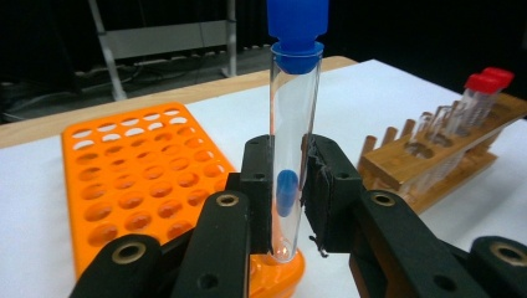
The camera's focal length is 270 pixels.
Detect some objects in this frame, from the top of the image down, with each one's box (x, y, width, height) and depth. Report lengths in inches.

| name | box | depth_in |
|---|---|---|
| blue stopper | [267, 0, 61, 74] | 2.6 |
| wooden test tube rack | [358, 94, 169, 120] | 7.6 |
| orange plastic rack | [62, 103, 241, 194] | 9.0 |
| blue stopper | [276, 170, 22, 47] | 3.7 |

